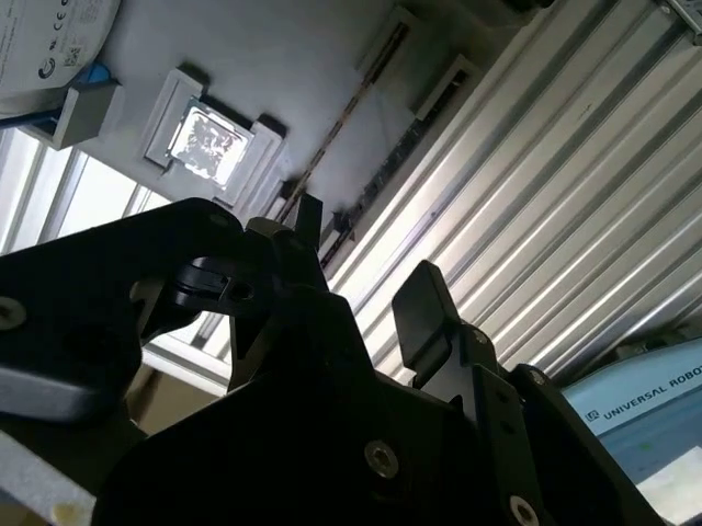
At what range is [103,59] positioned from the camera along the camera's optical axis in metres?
0.222

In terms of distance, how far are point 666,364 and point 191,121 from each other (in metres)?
0.341

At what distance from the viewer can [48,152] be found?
253 mm

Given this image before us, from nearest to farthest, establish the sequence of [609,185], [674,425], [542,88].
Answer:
[542,88]
[609,185]
[674,425]

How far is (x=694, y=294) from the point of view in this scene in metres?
0.305

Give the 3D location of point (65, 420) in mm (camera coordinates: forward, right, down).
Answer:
(60, -40, 22)

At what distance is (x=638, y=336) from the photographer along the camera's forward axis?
0.322 m

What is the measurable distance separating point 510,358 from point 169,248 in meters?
0.299

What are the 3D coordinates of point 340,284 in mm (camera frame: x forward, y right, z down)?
(299, -7, 15)

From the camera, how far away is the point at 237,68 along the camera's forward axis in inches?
8.87

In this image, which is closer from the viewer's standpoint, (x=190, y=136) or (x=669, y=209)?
(x=190, y=136)

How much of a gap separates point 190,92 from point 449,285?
0.650 feet

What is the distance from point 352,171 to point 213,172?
7.8 centimetres

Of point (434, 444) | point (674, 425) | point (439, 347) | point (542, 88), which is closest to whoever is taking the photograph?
point (434, 444)

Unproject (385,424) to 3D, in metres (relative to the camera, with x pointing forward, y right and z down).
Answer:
(0.069, 0.006, 0.026)

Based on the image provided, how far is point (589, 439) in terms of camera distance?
0.095m

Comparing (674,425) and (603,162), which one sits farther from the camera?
(674,425)

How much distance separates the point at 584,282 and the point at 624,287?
3.0 centimetres

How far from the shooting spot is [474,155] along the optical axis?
0.257 metres

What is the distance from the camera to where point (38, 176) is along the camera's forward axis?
26.0cm

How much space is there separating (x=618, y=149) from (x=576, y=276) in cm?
8.7

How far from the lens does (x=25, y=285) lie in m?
0.067

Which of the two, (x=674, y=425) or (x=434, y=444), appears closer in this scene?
(x=434, y=444)
